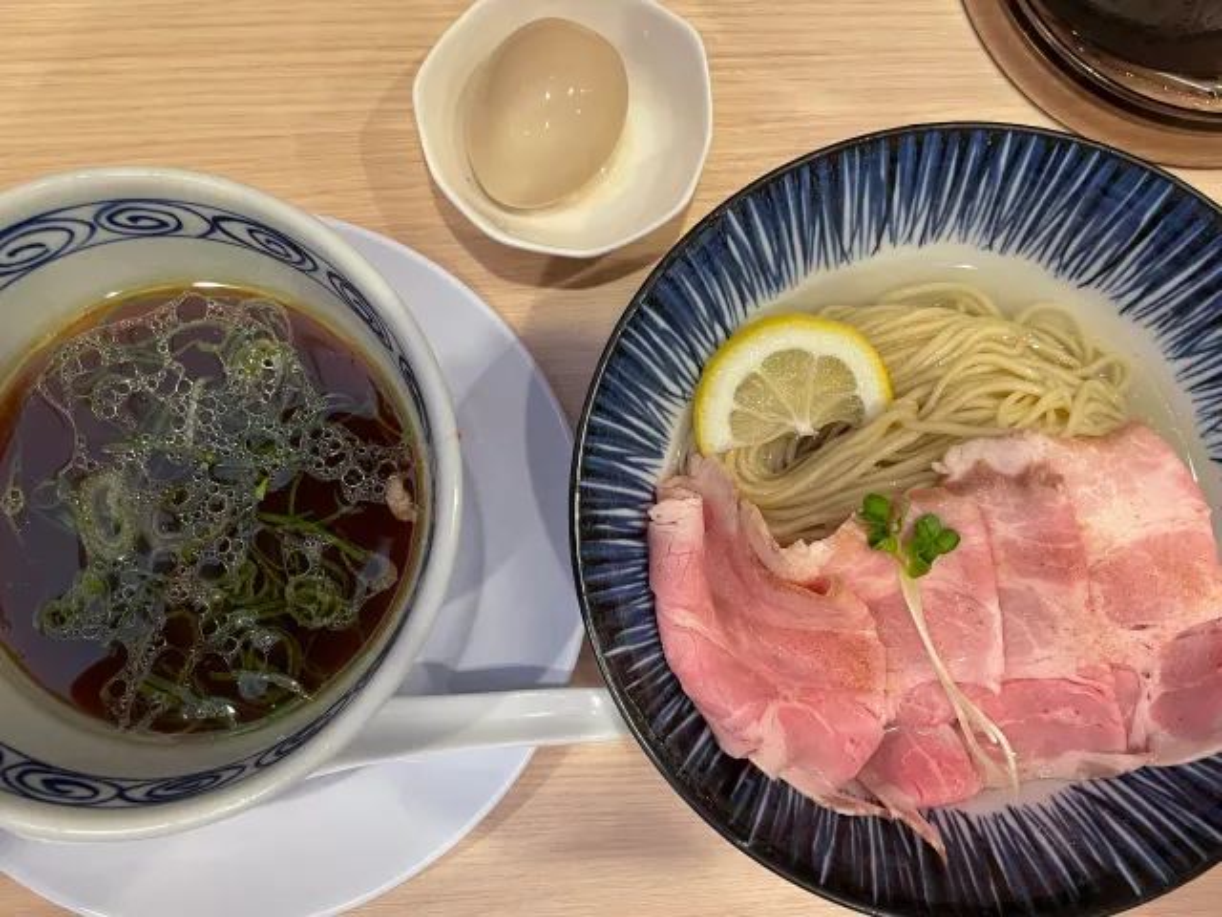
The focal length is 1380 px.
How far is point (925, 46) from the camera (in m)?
0.413
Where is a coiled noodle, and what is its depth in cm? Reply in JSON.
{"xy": [936, 402], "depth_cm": 40.7}
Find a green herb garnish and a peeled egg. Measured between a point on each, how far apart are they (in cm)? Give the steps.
Green herb garnish: pixel (892, 535), depth ≈ 36.9 cm
Peeled egg: pixel (547, 113), depth ≈ 39.5 cm
Gap across the image ≈ 15.2 cm
Depth gap = 39.5 - 36.9 = 2.6 cm
Distance = √(gap across the image² + depth gap²) = √(15.2² + 2.6²) = 15.4 cm
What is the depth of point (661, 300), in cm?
34.5
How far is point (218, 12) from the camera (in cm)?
40.2
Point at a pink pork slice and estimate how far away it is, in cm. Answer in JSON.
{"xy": [764, 646], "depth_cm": 37.0}
